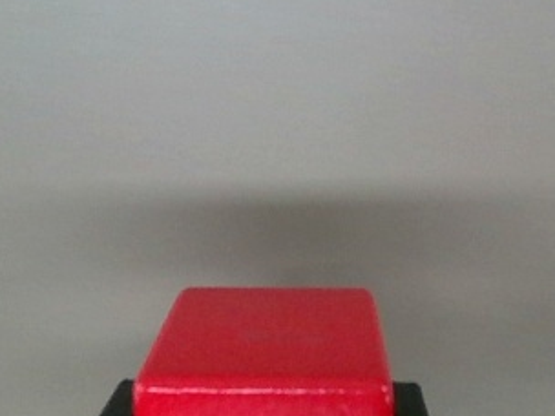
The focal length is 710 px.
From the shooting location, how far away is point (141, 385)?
13.7cm

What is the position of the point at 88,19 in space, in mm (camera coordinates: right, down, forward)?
(-72, -73, 269)

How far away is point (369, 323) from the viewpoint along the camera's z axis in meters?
0.159

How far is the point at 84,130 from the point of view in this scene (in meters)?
0.278

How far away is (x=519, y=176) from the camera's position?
0.935 feet

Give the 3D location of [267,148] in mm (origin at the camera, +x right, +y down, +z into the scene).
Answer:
(-4, -24, 281)

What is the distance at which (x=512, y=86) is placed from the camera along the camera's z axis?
27.7 cm

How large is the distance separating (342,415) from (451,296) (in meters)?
0.173

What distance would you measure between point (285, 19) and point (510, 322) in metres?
0.157

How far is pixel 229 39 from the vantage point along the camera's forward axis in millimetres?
272

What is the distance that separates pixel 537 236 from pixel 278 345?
0.180m

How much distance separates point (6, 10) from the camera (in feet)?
0.880

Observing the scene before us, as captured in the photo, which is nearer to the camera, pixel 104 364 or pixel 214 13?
pixel 214 13

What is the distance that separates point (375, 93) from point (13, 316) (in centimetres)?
17.1

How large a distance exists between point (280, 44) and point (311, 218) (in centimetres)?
7.0

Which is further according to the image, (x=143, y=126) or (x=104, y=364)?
(x=104, y=364)

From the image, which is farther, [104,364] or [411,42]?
[104,364]

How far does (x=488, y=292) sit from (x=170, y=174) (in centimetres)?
14.0

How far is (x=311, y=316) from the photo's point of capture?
16.2cm

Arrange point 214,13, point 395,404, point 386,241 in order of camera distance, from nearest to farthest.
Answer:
point 395,404 < point 214,13 < point 386,241

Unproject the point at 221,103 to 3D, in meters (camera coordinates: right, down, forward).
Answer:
(-0.022, -0.041, 0.277)

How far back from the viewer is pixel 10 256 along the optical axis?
11.36 inches

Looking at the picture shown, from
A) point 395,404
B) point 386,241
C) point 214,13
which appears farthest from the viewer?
point 386,241
